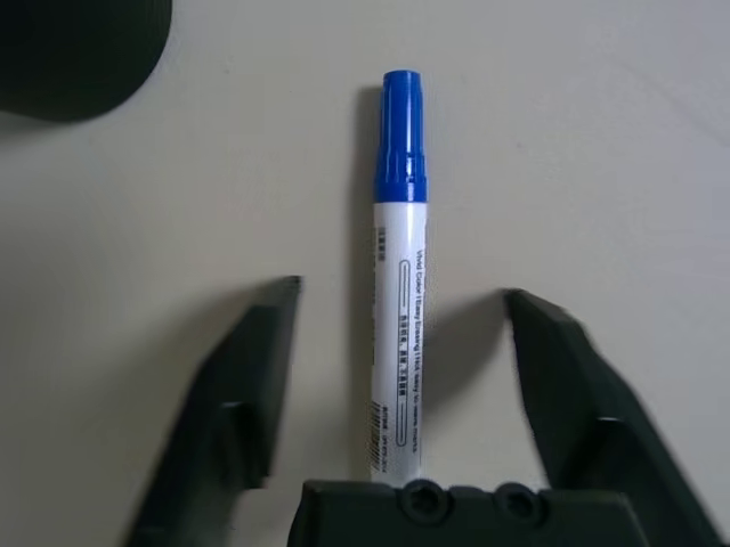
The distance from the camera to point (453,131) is 0.14 m.
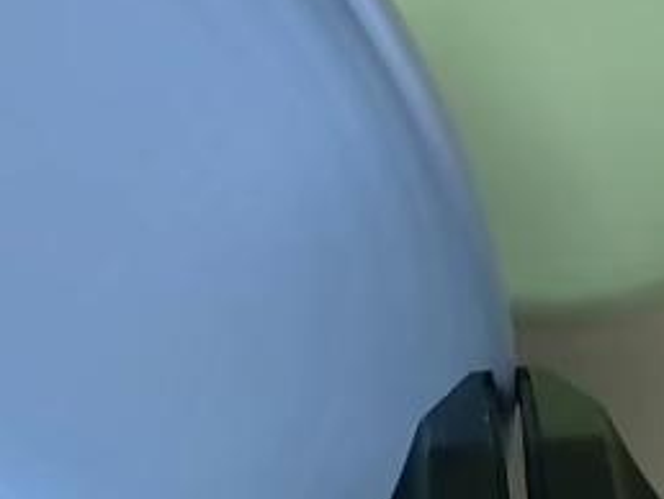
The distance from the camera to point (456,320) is 0.14 m.
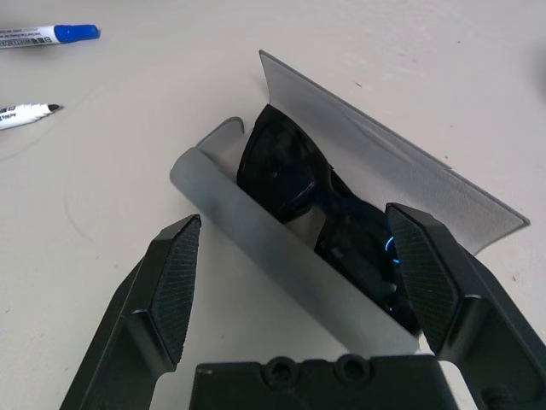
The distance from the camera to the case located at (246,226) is 0.17 m.
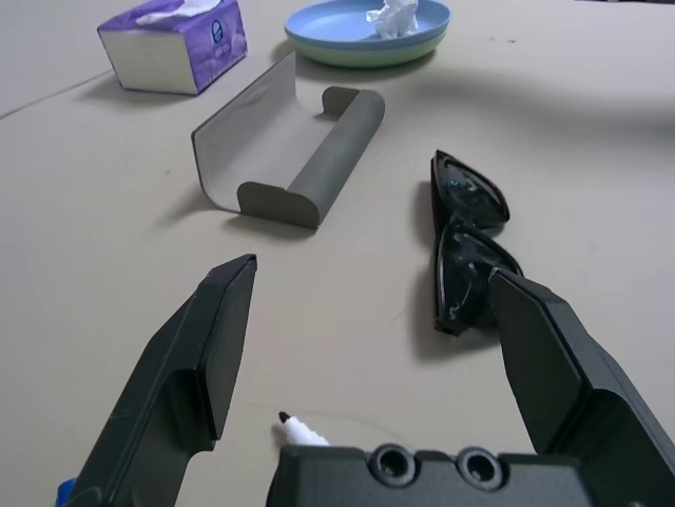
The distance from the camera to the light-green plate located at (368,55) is 0.42 m.
